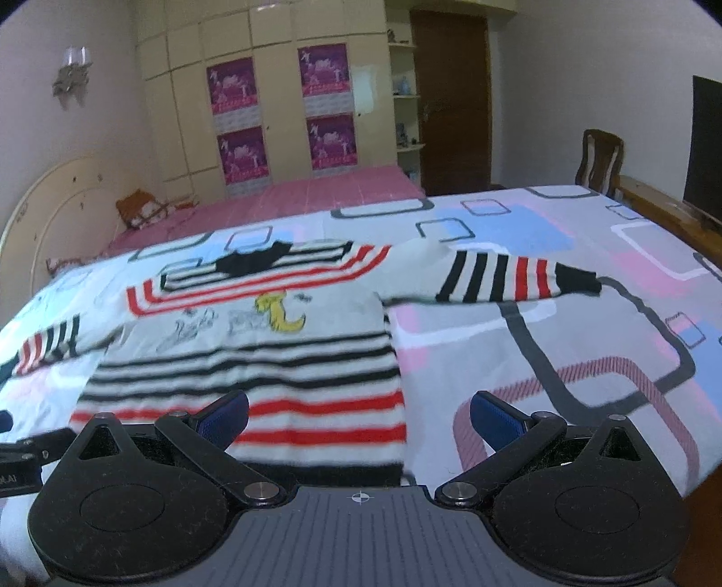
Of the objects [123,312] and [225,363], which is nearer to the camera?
[225,363]

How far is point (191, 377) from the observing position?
36.2 cm

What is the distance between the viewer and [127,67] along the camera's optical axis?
5.289 feet

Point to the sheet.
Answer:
[564, 316]

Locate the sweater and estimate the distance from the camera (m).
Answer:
[271,343], 0.399 m

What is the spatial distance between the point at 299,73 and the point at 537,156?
211.3 cm

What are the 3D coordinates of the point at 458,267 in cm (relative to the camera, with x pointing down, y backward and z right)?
(-7.2, -50.7, 15.8)

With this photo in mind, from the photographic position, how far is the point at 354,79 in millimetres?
2211

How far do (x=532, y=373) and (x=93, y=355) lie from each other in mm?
609

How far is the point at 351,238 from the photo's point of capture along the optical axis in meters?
0.64

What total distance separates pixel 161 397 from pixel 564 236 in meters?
0.72

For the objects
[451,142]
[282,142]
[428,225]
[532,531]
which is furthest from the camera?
[451,142]

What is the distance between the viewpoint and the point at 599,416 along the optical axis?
9.99 inches

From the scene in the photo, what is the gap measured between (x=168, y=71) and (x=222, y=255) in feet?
8.16

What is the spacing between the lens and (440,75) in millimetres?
2555

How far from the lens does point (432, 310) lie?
1.399 feet

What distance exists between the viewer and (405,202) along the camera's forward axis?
2.622ft

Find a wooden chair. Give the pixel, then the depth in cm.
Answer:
(600, 158), 167.3 cm

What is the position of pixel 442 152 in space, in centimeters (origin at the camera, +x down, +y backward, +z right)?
(-158.4, -299.1, 84.6)

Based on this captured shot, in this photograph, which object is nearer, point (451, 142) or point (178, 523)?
point (178, 523)

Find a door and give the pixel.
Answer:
(451, 100)
